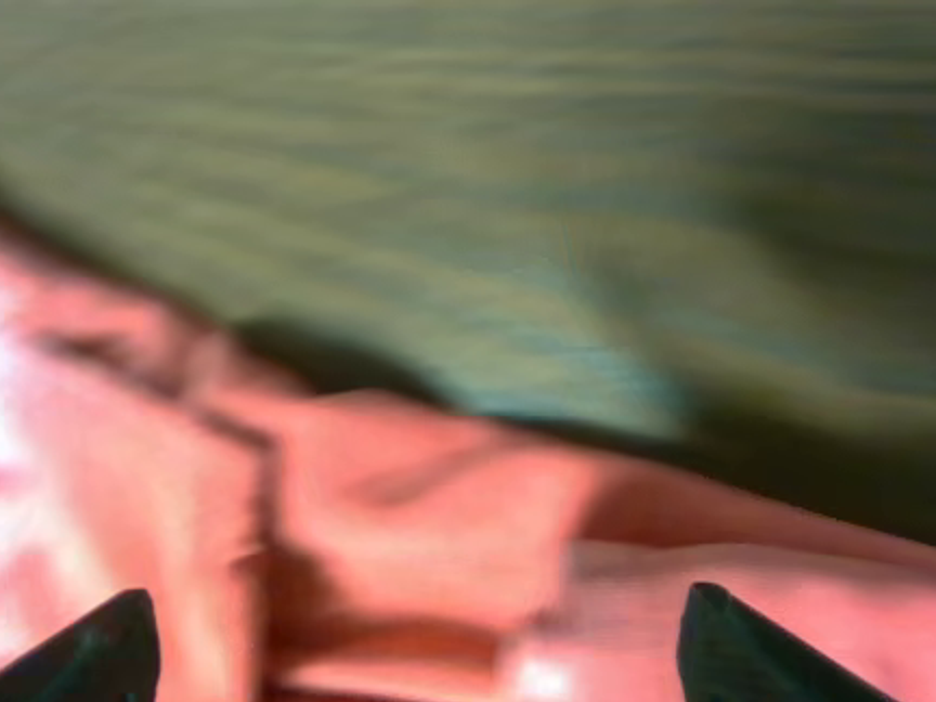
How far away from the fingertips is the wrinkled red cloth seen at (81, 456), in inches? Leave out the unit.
6.1
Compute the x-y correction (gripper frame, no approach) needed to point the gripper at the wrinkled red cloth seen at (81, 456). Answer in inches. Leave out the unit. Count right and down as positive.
[-4.0, 1.4]
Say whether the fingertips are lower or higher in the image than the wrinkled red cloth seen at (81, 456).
lower
